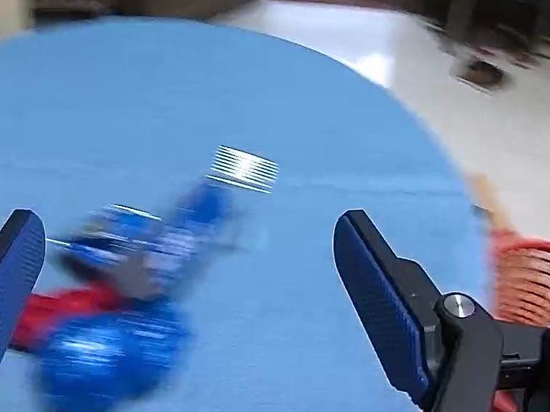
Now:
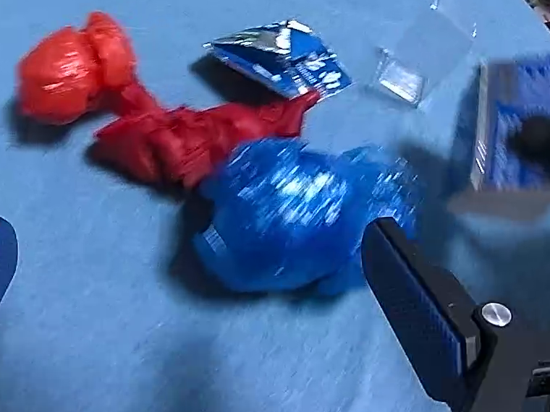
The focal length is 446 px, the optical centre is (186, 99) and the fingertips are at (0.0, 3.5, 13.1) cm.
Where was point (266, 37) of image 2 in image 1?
[104, 228]
